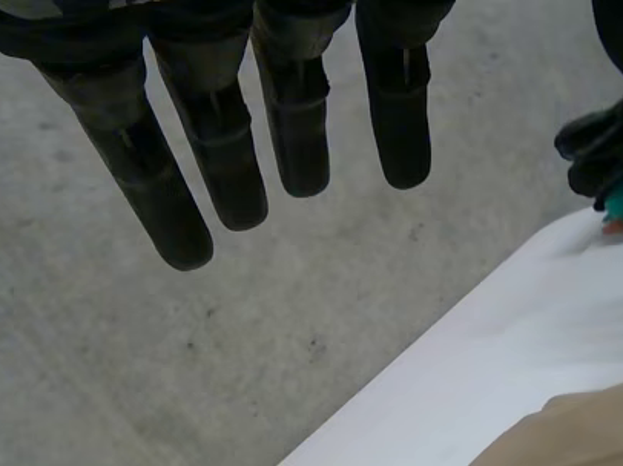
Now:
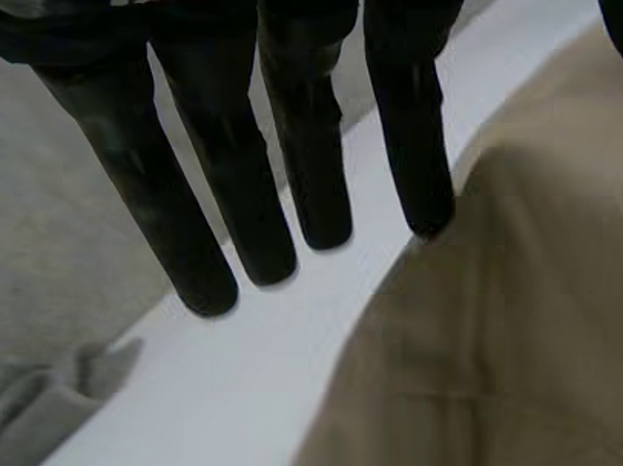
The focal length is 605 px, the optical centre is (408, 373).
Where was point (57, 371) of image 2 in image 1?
out of view
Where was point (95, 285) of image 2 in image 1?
out of view
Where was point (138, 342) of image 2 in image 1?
out of view
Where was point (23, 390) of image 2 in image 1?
out of view
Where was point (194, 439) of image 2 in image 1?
out of view
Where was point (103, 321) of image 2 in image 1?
out of view
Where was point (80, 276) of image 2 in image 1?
out of view
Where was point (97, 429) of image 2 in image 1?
out of view
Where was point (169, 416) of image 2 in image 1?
out of view
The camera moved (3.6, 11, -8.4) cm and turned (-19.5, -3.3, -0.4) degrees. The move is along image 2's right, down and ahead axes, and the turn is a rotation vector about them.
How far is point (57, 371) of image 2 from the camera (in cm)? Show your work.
Match in image 1: out of view, so can't triangulate
Depth ≈ 53.9 cm
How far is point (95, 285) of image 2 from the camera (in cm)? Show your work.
Match in image 1: out of view, so can't triangulate
Depth ≈ 63.5 cm
